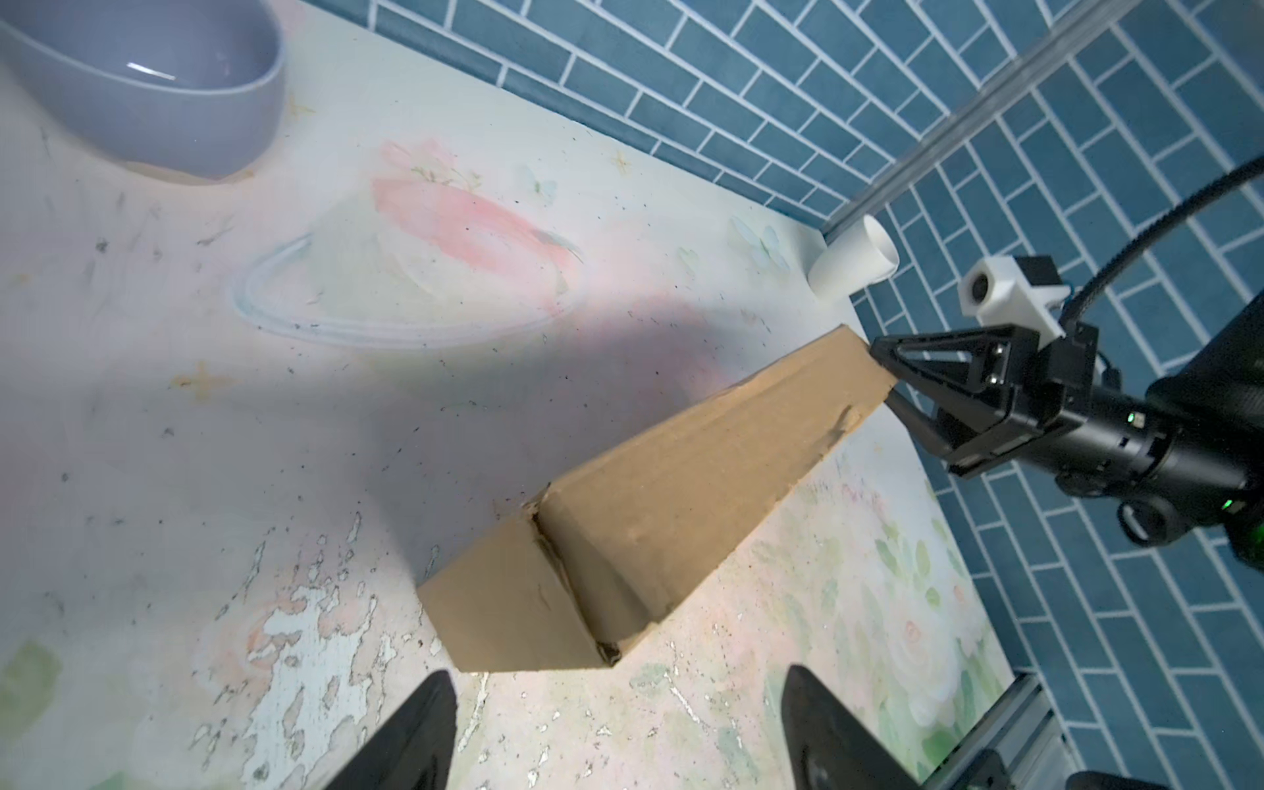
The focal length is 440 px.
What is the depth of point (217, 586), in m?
0.211
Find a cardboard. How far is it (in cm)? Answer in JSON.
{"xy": [555, 594], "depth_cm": 13.5}
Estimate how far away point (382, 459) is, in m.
0.270
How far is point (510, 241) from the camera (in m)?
0.389
